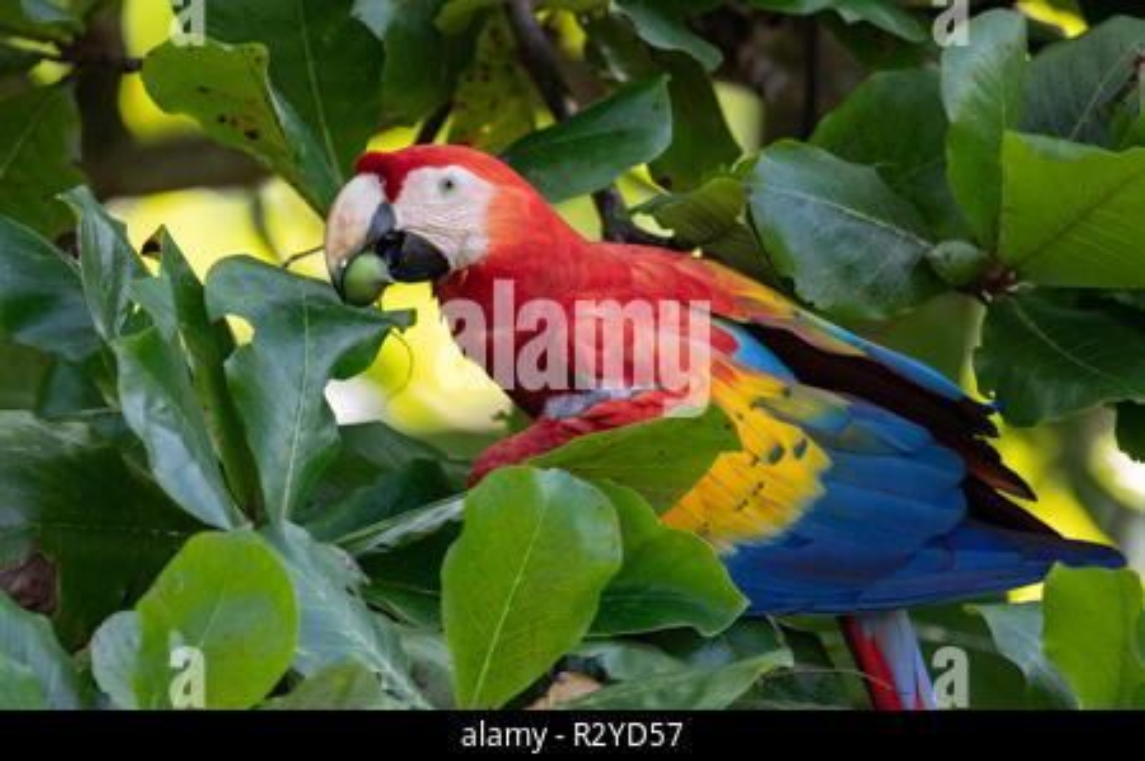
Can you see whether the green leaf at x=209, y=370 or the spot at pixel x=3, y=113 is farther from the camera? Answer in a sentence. That's the spot at pixel x=3, y=113.
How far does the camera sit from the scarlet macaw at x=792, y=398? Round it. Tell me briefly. Estimated at 1.4m.
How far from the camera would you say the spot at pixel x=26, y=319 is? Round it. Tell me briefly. 1.3m from the camera.
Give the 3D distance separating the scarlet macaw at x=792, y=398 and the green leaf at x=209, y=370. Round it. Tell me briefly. ~0.4m
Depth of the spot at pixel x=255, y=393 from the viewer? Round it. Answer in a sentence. The depth is 1.2m.
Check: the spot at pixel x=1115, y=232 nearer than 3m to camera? Yes.
